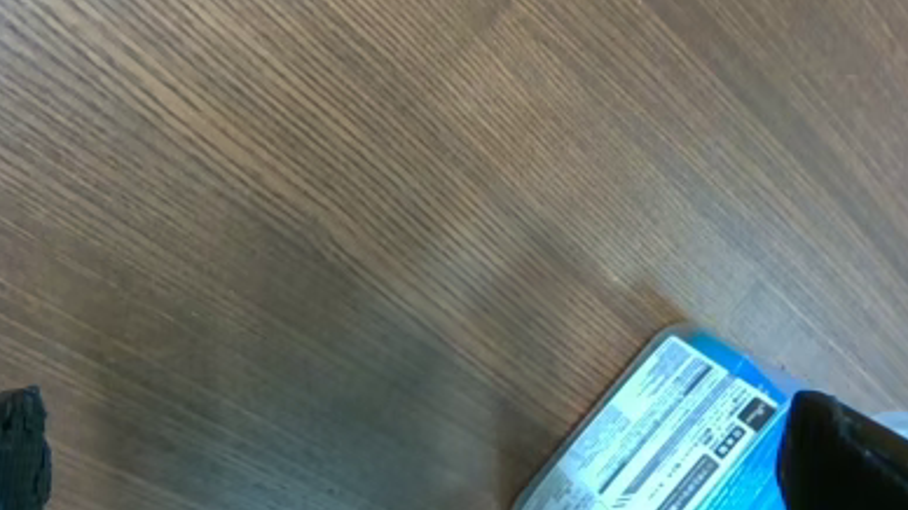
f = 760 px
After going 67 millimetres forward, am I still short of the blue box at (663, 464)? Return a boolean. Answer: True
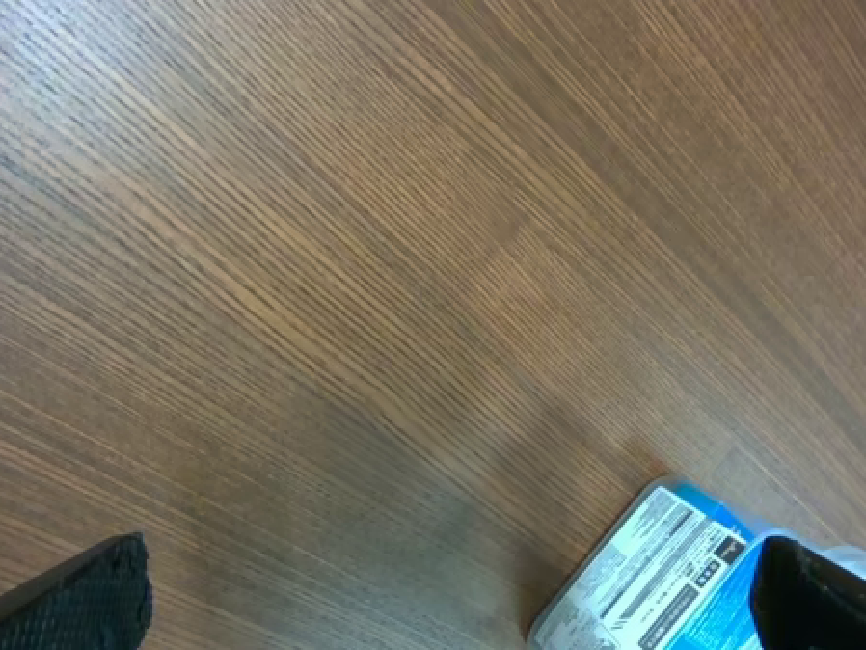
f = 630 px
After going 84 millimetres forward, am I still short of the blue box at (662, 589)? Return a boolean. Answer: True
